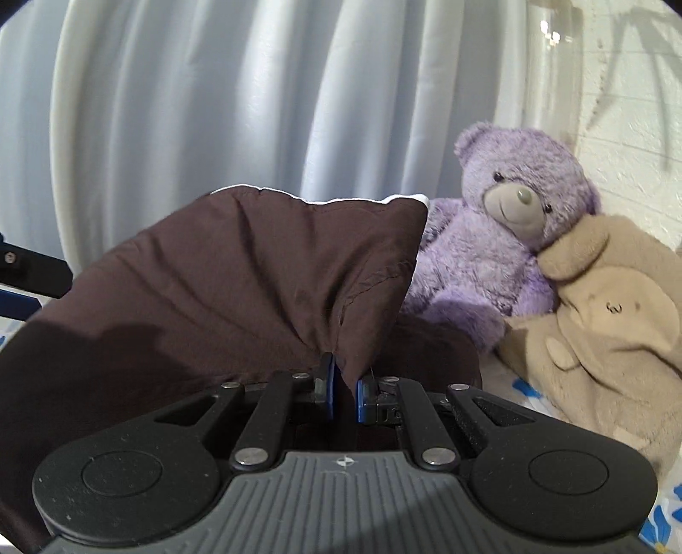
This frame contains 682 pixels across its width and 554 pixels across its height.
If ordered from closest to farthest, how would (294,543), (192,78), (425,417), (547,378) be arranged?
1. (294,543)
2. (425,417)
3. (547,378)
4. (192,78)

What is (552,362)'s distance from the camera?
0.936 ft

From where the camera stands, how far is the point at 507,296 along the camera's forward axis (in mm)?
392

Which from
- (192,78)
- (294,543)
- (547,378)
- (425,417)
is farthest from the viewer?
(192,78)

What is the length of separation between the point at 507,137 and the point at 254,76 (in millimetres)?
377

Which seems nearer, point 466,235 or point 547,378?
point 547,378

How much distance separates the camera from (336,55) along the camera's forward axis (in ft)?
1.26

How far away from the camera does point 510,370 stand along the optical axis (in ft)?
1.10

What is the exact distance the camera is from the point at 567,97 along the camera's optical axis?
0.32 metres

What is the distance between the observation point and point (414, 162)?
49.4 cm

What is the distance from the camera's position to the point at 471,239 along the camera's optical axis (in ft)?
1.29

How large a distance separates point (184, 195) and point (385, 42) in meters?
0.42

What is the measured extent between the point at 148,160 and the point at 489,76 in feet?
2.02

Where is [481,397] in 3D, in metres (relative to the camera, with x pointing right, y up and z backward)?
(0.038, -0.028, -0.080)

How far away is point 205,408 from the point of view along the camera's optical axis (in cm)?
7.6

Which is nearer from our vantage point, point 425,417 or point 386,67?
point 425,417

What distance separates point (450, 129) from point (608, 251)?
0.34m

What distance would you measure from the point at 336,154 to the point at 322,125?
5.6 centimetres

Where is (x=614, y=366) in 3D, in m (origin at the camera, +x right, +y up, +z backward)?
(0.266, -0.069, -0.224)

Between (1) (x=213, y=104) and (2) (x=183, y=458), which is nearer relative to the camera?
(2) (x=183, y=458)

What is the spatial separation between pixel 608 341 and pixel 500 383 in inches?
5.28

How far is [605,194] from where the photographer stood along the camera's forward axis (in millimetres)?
302

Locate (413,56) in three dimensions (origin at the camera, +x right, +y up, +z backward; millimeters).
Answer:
(110, 400, -400)
